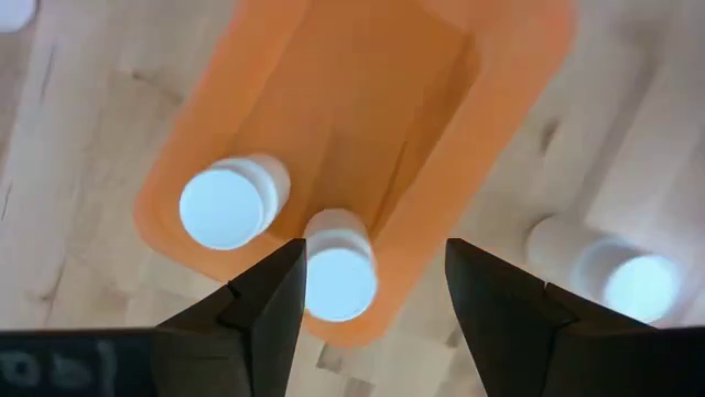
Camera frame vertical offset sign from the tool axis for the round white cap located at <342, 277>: Down
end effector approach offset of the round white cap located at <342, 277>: 2 in
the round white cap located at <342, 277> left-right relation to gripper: Left
